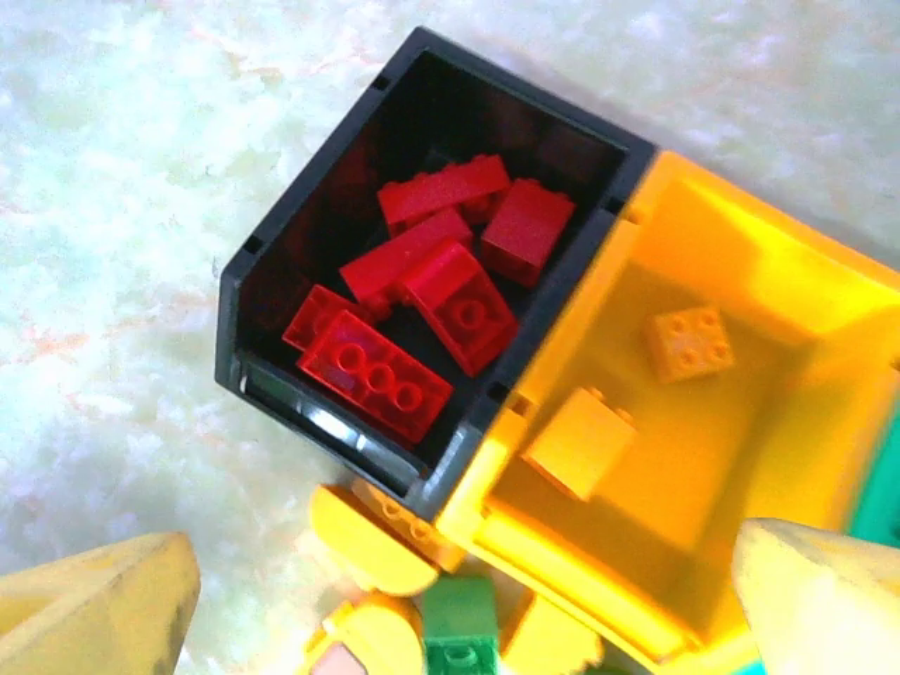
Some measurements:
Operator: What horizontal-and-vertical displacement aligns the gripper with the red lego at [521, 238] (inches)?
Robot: right: 1.2, then up: 0.2
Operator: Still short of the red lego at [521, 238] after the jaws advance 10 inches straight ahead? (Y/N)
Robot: N
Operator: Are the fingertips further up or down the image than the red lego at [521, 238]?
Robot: down
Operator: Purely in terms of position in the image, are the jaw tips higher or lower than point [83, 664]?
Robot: higher
